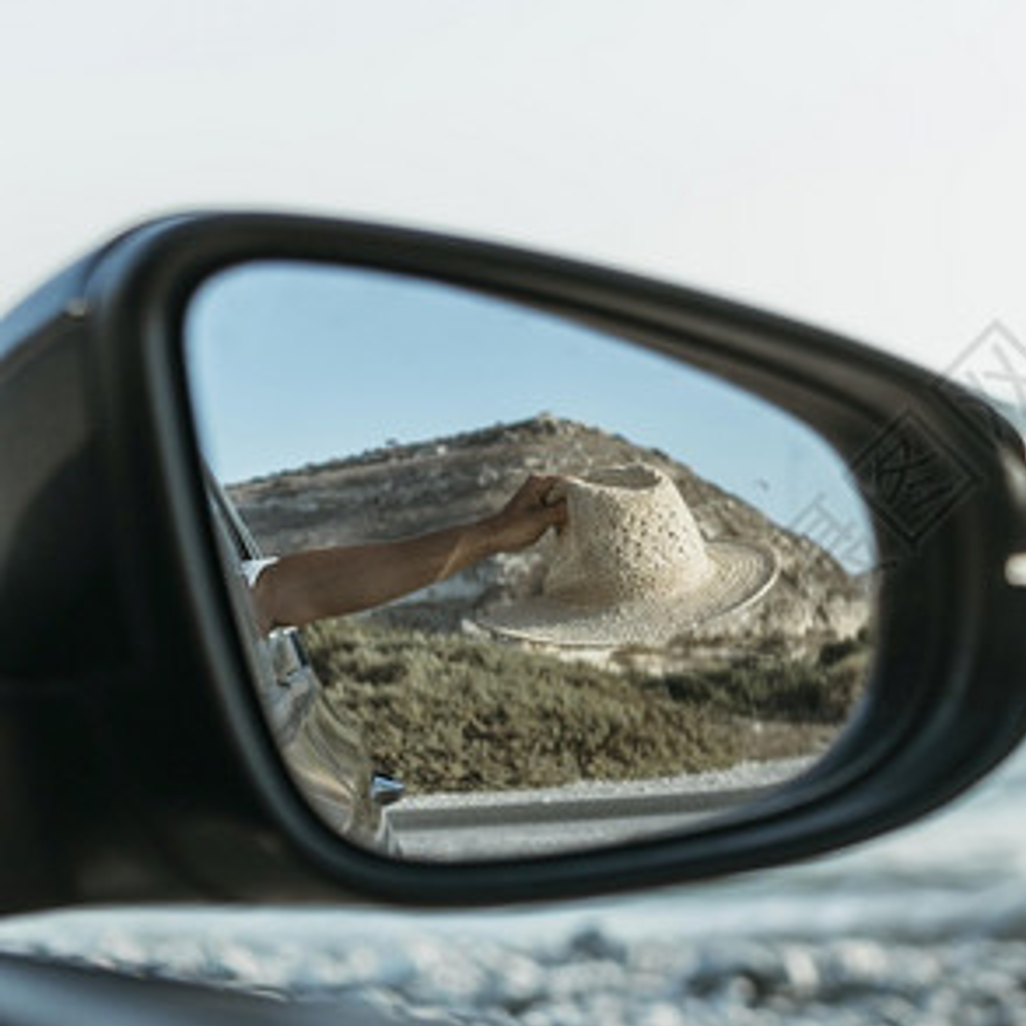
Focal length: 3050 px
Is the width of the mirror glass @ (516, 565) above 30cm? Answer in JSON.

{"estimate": false}

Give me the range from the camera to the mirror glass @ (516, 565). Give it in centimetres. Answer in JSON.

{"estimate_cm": 72.6}

